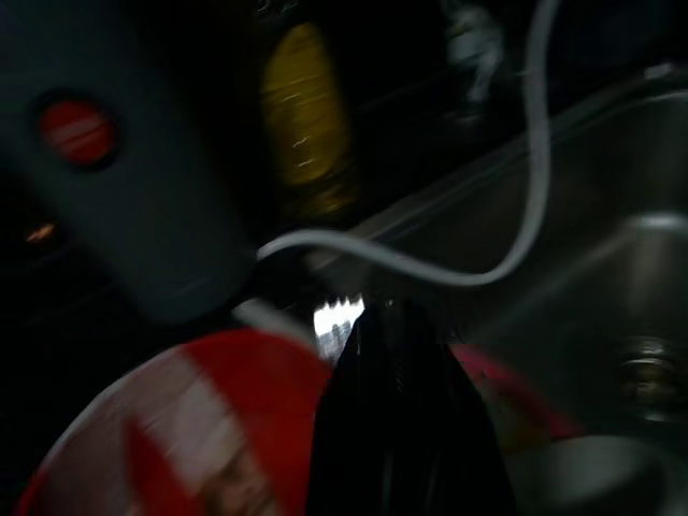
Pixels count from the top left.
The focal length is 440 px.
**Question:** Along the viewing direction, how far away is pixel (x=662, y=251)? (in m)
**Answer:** 0.56

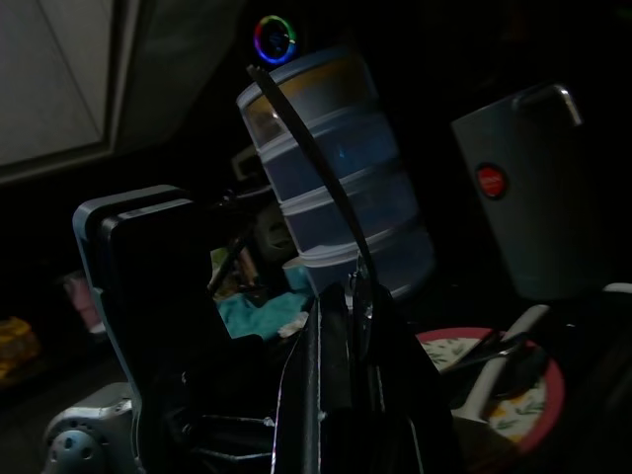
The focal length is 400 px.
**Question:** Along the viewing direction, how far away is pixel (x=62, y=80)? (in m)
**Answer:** 1.13

